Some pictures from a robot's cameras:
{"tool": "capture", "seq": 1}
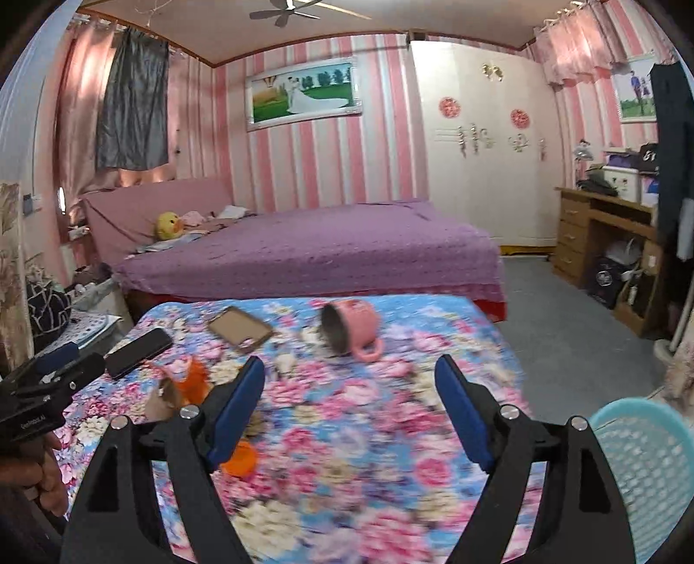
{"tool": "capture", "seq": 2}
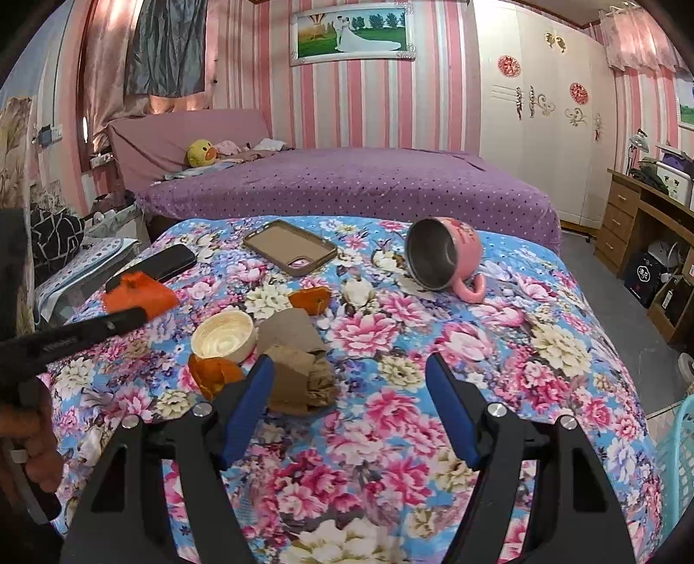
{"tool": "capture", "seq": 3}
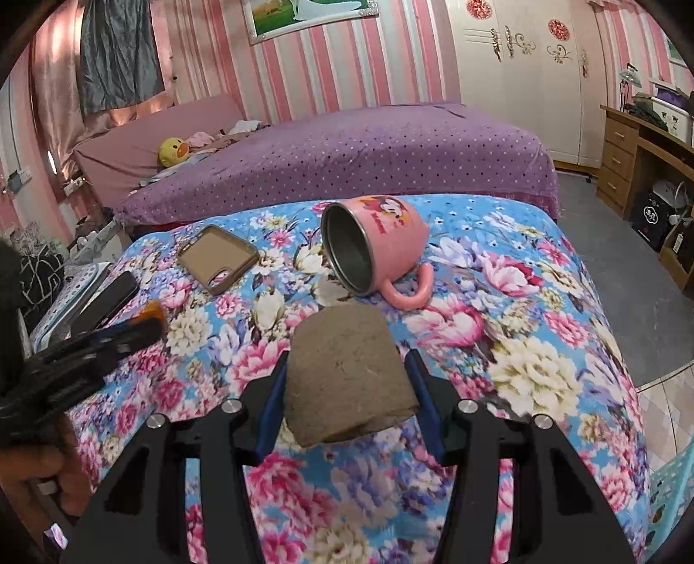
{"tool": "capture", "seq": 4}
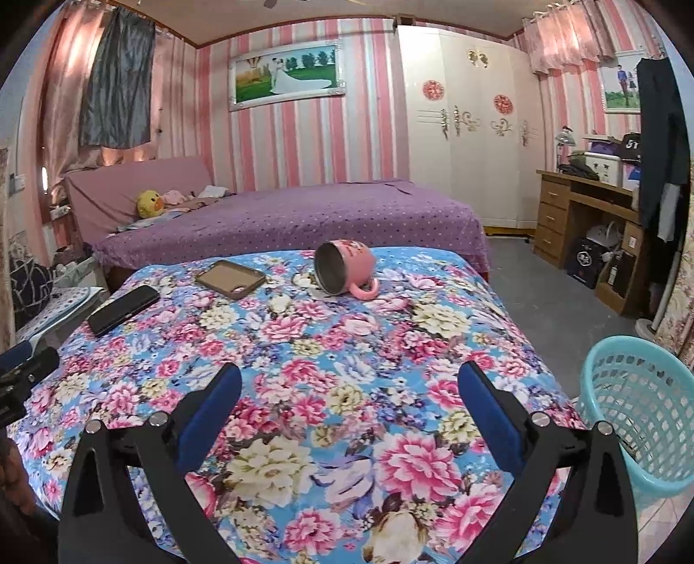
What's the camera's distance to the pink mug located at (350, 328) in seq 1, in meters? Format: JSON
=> {"answer_m": 0.35}
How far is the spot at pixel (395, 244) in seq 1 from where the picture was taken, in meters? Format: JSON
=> {"answer_m": 1.04}
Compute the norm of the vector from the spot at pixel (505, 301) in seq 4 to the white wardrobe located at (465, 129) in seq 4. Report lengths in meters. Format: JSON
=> {"answer_m": 1.71}
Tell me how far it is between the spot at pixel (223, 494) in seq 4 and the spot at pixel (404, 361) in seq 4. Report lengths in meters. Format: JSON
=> {"answer_m": 0.20}
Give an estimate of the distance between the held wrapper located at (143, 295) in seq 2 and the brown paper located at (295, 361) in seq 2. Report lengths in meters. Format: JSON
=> {"answer_m": 0.15}
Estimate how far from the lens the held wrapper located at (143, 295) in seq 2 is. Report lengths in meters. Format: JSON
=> {"answer_m": 0.18}
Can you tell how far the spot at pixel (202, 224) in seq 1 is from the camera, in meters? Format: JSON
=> {"answer_m": 2.17}
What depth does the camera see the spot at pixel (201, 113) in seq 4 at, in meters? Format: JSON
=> {"answer_m": 2.41}
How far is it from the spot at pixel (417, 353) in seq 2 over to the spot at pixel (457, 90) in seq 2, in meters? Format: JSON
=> {"answer_m": 2.94}
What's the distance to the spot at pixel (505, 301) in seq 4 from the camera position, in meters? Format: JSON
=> {"answer_m": 1.29}
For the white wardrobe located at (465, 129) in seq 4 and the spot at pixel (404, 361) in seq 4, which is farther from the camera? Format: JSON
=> {"answer": "white wardrobe located at (465, 129) in seq 4"}
